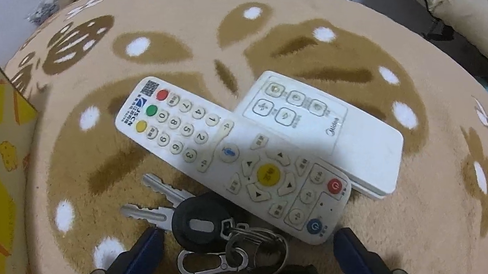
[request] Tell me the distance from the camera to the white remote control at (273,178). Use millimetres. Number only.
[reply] 107
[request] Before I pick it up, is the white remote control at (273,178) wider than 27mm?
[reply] yes
